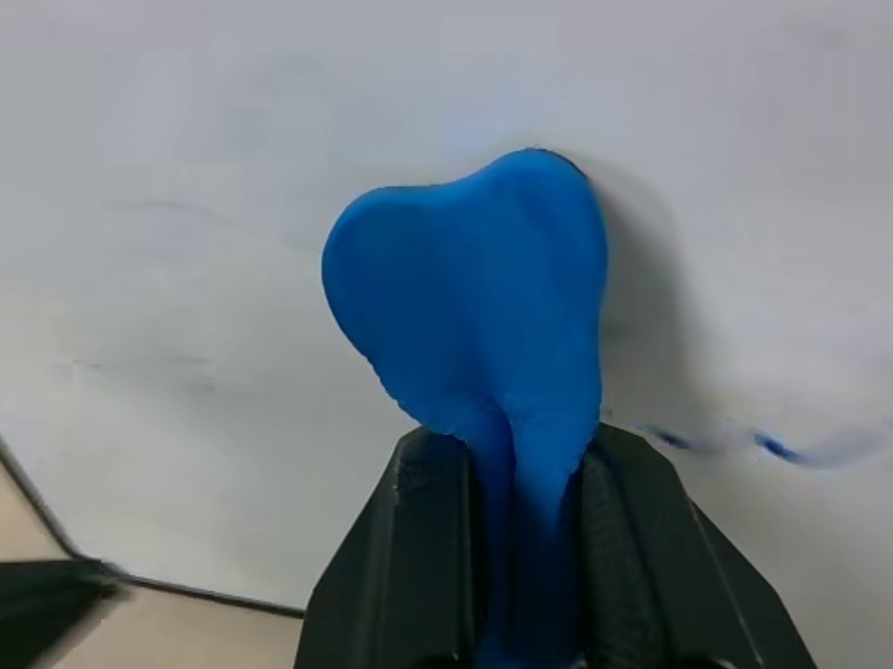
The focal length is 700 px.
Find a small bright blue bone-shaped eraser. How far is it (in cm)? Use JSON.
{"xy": [464, 284], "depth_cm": 8.7}
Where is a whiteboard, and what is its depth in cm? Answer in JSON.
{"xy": [128, 128], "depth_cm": 10.1}
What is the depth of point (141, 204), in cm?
10.9
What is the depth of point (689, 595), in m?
0.065
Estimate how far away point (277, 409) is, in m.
0.127
